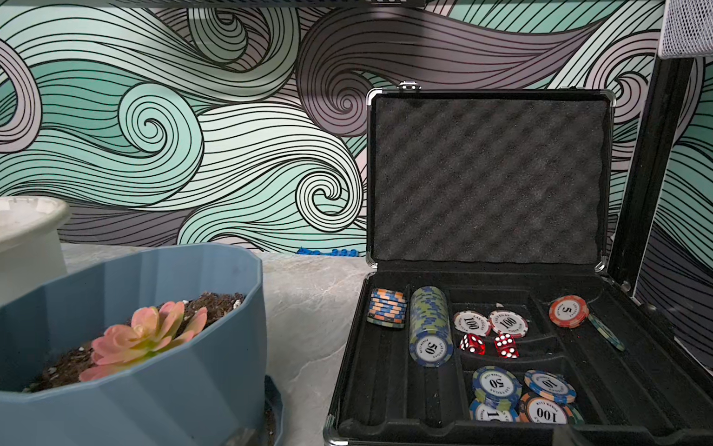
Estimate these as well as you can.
- Which is more close to camera, the surface at (47, 343) or the surface at (697, 282)?
- the surface at (47, 343)
- Please report the distance between the lens and the surface at (368, 5).
- 0.413 m
- From the camera's point of view, which is nearer: the surface at (434, 236) or the surface at (39, 83)?
- the surface at (434, 236)
